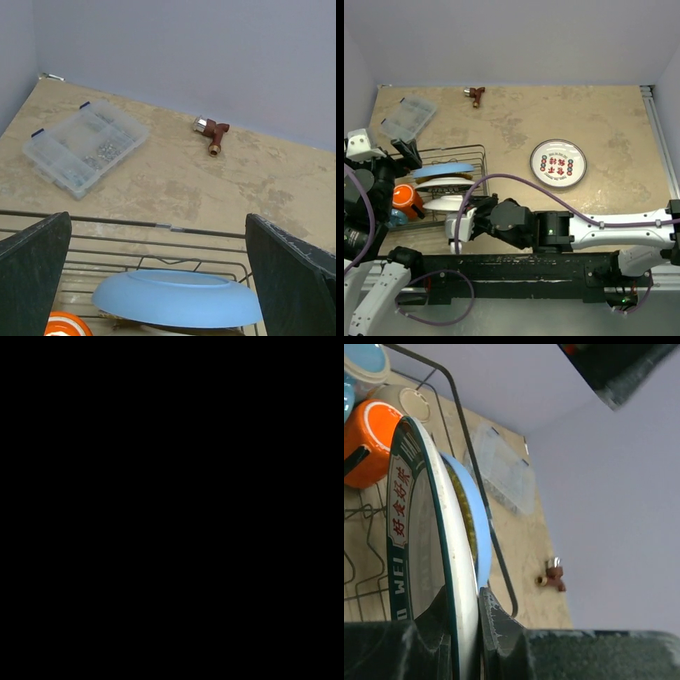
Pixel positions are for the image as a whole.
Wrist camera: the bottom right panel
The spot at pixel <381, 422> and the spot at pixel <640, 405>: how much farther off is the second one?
roughly 42.0 cm
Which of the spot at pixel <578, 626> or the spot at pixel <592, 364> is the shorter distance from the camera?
the spot at pixel <592, 364>
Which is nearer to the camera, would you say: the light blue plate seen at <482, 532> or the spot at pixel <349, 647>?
the spot at pixel <349, 647>
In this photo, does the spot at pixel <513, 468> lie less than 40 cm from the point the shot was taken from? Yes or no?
no
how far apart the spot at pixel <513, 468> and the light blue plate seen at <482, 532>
roughly 42.5 cm
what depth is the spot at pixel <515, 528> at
roughly 71.0 cm
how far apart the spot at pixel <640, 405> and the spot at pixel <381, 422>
roughly 63.9 cm
